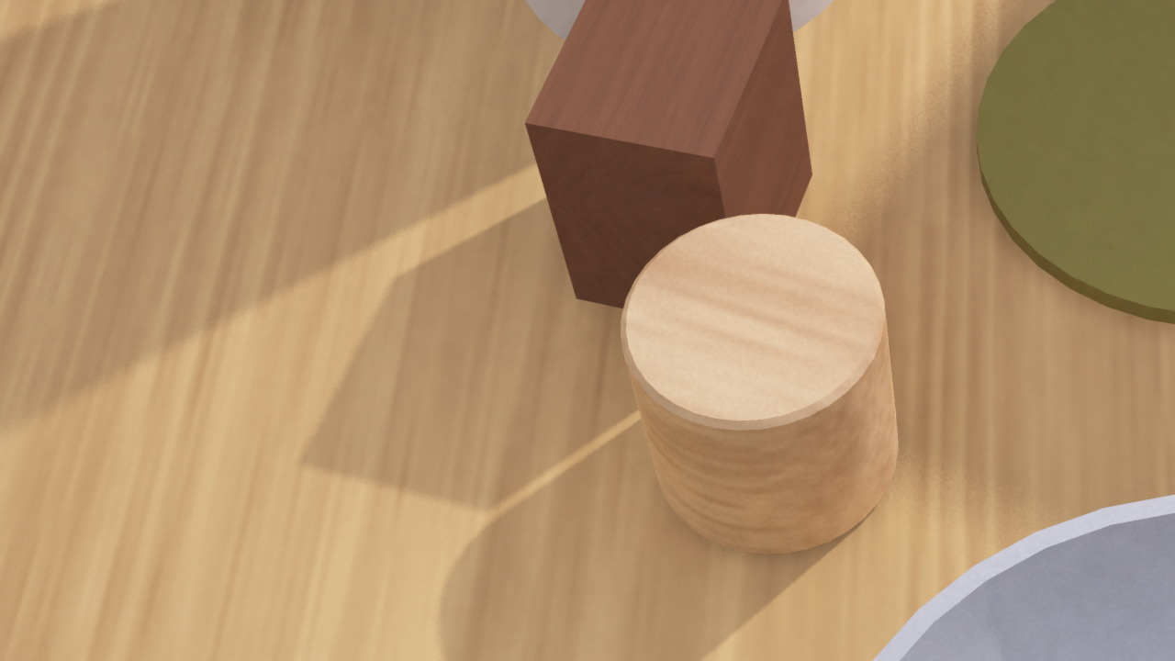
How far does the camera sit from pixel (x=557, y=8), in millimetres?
About 446 millimeters
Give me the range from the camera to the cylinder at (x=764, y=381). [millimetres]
About 347 millimeters
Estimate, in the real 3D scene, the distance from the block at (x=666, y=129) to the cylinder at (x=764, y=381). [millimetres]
About 49 millimeters
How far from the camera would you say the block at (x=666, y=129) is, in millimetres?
About 368 millimeters
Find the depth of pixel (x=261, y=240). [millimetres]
About 436 millimeters
